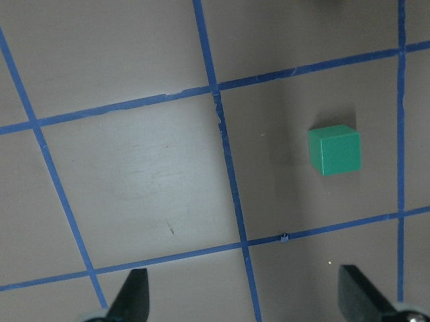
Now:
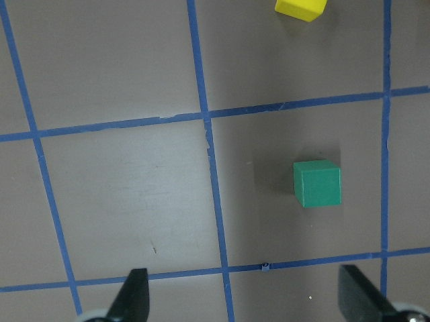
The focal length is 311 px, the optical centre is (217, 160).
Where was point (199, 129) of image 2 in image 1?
[209, 103]
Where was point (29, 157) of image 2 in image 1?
[31, 148]
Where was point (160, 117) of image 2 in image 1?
[167, 94]
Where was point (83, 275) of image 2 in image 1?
[102, 263]
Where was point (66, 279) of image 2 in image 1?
[84, 268]
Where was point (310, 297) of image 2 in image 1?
[329, 262]
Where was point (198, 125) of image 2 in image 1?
[207, 99]
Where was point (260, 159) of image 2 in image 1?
[274, 130]
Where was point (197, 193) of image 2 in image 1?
[211, 170]
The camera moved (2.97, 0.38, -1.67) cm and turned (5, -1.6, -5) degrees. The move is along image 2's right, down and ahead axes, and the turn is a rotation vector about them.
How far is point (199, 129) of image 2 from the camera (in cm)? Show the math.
Same point in image 1: (209, 103)
Lens distortion: small
With the camera's turn undone = (209, 103) rotated by (-5, 1.6, 5) degrees = (221, 131)
Parallax in x = 221 - 199 = 22 px
Pixels from centre = 221 - 217 = 4 px
Depth = (focal length * move right - pixels from centre * move ahead) / parallax = (311 * 2.97 - 4 * (-1.67)) / 22 = (923.67 - (-6.68)) / 22 = 930.35 / 22 = 42.3 cm
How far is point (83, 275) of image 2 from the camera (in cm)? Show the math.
Same point in image 1: (102, 263)
Lens distortion: small
With the camera's turn undone = (102, 263) rotated by (-5, 1.6, 5) degrees = (98, 282)
Parallax in x = 98 - 83 = 15 px
Pixels from centre = 98 - 217 = -119 px
Depth = (focal length * move right - pixels from centre * move ahead) / parallax = (311 * 2.97 - (-119) * (-1.67)) / 15 = (923.67 - 198.73) / 15 = 724.94 / 15 = 48.3 cm
